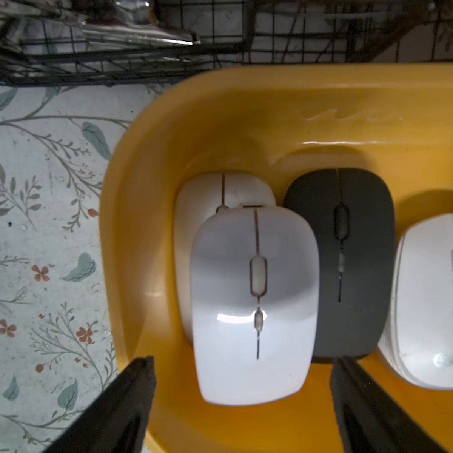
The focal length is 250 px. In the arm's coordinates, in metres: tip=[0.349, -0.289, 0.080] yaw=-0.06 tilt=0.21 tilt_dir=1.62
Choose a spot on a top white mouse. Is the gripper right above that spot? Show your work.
Top white mouse: at (254, 306)
Going straight down, the gripper lands at: (239, 343)
Error right in the picture ≈ 0.006 m
Error up in the picture ≈ 0.016 m
Picture right, in the arm's axes = (cos(yaw), sin(yaw)) = (cos(-0.06), sin(-0.06)) = (0.998, -0.060)
Picture up, in the arm's axes = (-sin(yaw), cos(yaw)) = (0.060, 0.998)
Move = error right × picture right + error up × picture up = 0.006 × (0.998, -0.060) + 0.016 × (0.060, 0.998) = (0.007, 0.016) m
New position = tip + move = (0.349, -0.289) + (0.007, 0.016) = (0.356, -0.273) m
Distance to move = √(0.007² + 0.016²) = 0.017 m
Lined up (within 0.02 m)? 0.017 < 0.02, so yes
